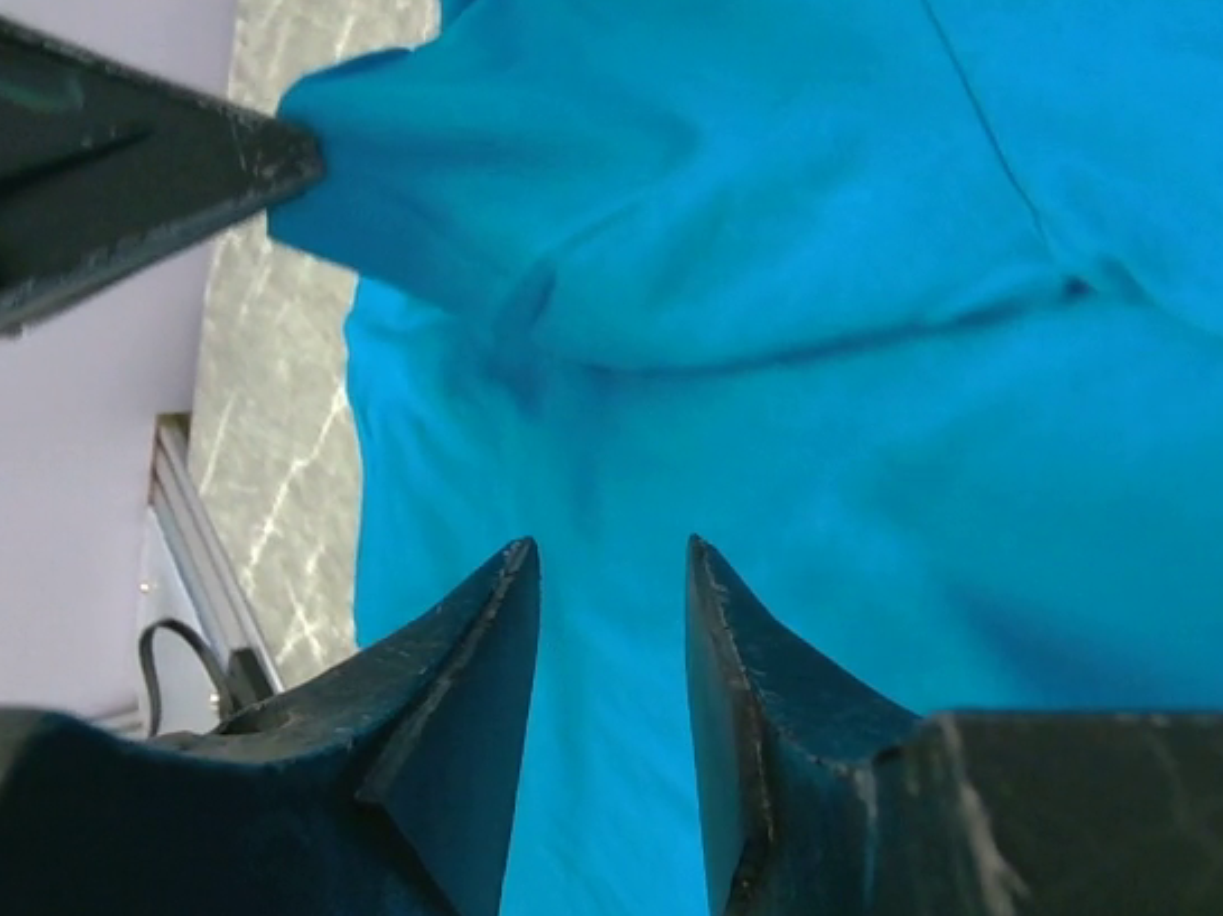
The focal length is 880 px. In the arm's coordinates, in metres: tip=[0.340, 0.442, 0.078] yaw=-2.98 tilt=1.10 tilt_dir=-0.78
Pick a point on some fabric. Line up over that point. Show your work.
Fabric: at (894, 258)
Going straight down, the gripper lands at: (815, 531)
Gap right in the picture ≈ 0.024 m
Gap up in the picture ≈ 0.053 m
Picture right, in the arm's axes = (cos(yaw), sin(yaw)) = (cos(-2.98), sin(-2.98)) = (-0.987, -0.161)
Picture up, in the arm's axes = (-sin(yaw), cos(yaw)) = (0.161, -0.987)
Move = gap right × picture right + gap up × picture up = 0.024 × (-0.987, -0.161) + 0.053 × (0.161, -0.987) = (-0.015, -0.056) m
Goal = tip + move = (0.340, 0.442) + (-0.015, -0.056) = (0.325, 0.386) m
Length of the move = √((-0.015)² + (-0.056)²) = 0.058 m
Already lined up (within 0.02 m)? 0.058 ≥ 0.02, so no
